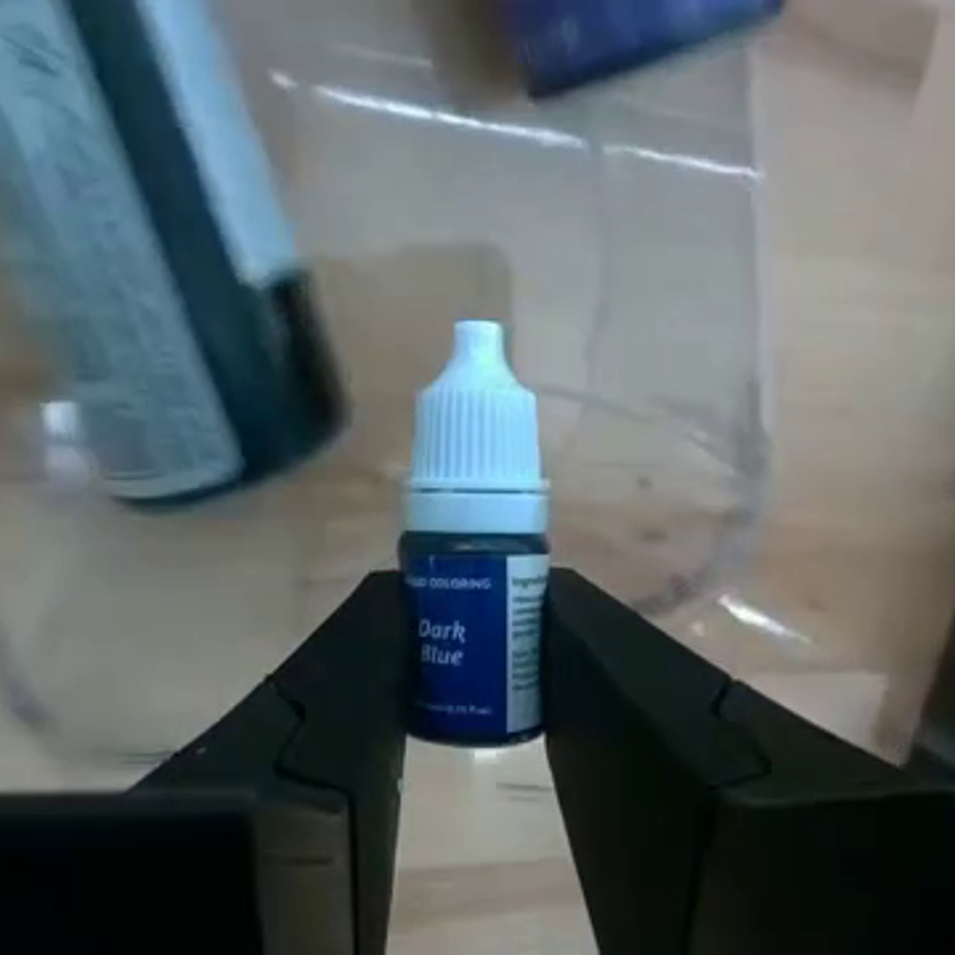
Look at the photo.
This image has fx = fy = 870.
What's the real length of the small dark blue dropper bottle near column 473, row 542, longest dimension? Use inches. Number only.
=> 1.9
Edge to edge, how wide is the small dark blue dropper bottle near column 473, row 542? Use inches. Number only.
=> 0.6
Find the distance between the small dark blue dropper bottle near column 473, row 542 and the camera. Use inches. Number only.
=> 3.7
